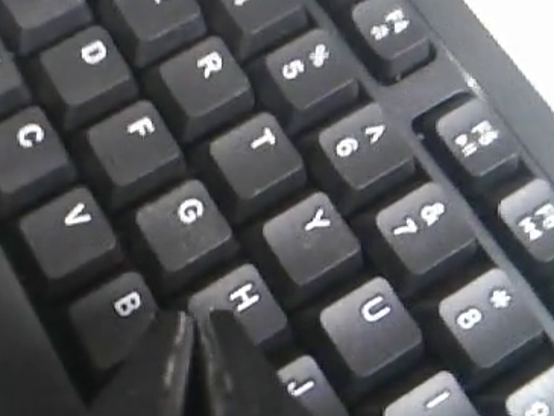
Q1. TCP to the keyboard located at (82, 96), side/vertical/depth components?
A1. Left 2.1 cm; up 4.1 cm; forward 4.2 cm.

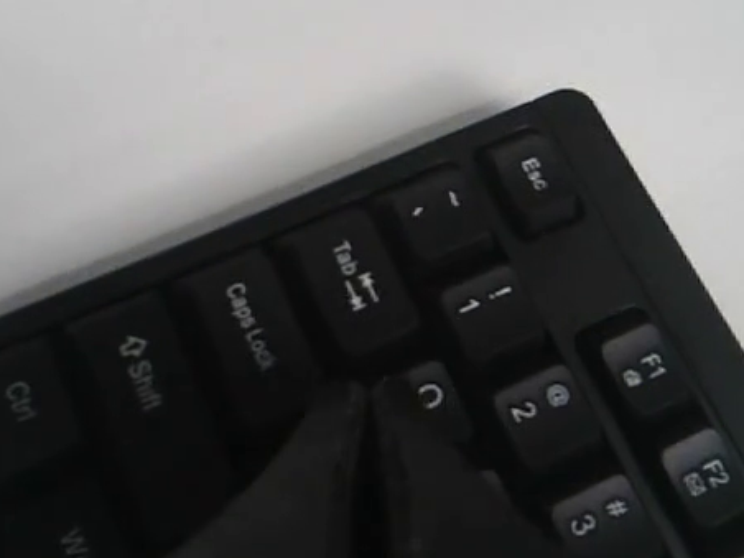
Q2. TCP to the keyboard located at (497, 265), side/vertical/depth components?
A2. Right 2.3 cm; up 2.3 cm; forward 2.9 cm.

